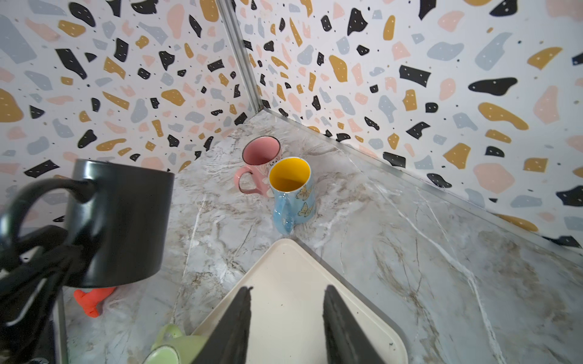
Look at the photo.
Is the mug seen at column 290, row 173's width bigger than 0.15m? No
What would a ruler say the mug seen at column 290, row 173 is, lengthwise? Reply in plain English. The overall length of the mug seen at column 290, row 173 works out to 0.133m.
